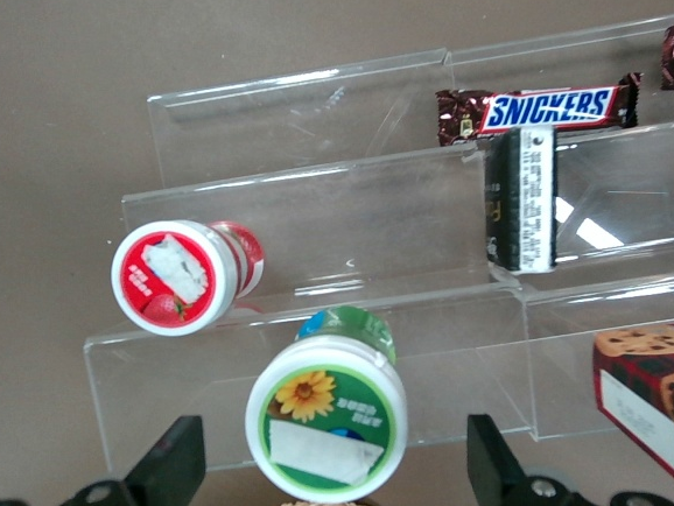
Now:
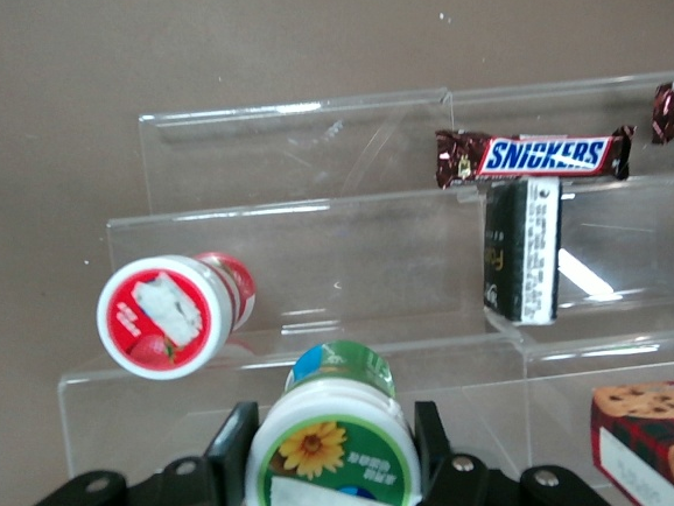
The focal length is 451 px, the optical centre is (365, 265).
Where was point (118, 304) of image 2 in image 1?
[130, 267]
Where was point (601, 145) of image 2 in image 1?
[606, 94]
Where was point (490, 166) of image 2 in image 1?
[492, 123]
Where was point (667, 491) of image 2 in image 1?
[661, 421]
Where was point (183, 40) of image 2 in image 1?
[185, 19]
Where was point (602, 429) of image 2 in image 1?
[602, 371]
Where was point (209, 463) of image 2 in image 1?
on the gripper
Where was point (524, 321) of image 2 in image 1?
[523, 270]
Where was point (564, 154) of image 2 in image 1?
[568, 106]
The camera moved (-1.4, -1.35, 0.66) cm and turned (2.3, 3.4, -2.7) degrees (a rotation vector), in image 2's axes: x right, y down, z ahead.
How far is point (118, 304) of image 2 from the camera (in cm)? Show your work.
In image 1: (130, 267)
Lens distortion: small
Corrected for the turn = (130, 267) rotated by (-2.3, -3.4, 2.7) degrees = (94, 273)
Parallax in y = 273 - 304 = -31 px
Pixels from centre = 273 - 265 = 8 px
Depth = (focal length * move down - pixels from centre * move ahead) / parallax = (451 * (-1.35) - 8 * 0.66) / (-31) = (-608.85 - 5.28) / (-31) = -614.13 / (-31) = 19.8 cm
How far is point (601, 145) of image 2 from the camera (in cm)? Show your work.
In image 1: (606, 94)
Lens distortion: small
Corrected for the turn = (606, 94) rotated by (-2.3, -3.4, 2.7) degrees = (577, 129)
Parallax in x = 577 - 601 = -24 px
Pixels from centre = 577 - 365 = 212 px
Depth = (focal length * move right - pixels from centre * move ahead) / parallax = (451 * (-1.4) - 212 * 0.66) / (-24) = (-631.4 - 139.92) / (-24) = -771.32 / (-24) = 32.1 cm
